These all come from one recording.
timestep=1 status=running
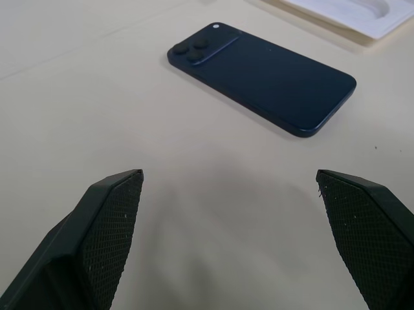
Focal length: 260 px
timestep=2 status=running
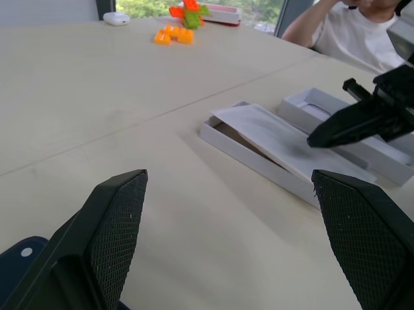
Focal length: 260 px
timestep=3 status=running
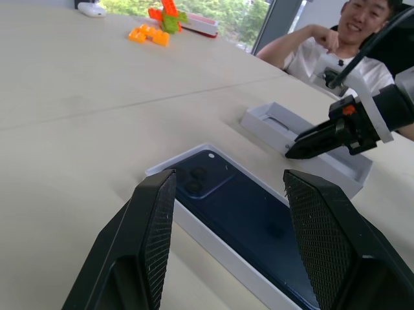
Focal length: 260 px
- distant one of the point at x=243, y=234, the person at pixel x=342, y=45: The person at pixel x=342, y=45
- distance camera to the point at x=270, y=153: 33.1 cm
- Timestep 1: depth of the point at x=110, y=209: 7.1 cm
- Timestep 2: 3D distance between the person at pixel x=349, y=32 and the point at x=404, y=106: 82.3 cm
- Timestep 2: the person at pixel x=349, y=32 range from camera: 85.6 cm
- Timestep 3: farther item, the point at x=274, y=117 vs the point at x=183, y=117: The point at x=274, y=117
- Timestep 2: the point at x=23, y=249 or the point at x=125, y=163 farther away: The point at x=125, y=163
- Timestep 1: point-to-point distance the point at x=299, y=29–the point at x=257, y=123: 13.3 cm
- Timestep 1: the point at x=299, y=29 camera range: 25.2 cm
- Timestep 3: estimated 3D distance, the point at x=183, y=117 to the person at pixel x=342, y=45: 81.1 cm
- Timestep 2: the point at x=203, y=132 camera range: 28.5 cm
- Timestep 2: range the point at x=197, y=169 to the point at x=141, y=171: 15.3 cm
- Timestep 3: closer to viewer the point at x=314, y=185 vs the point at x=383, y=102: The point at x=314, y=185
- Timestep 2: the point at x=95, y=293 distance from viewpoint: 6.1 cm
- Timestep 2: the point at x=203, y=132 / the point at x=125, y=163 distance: 9.2 cm
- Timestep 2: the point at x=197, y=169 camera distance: 25.2 cm
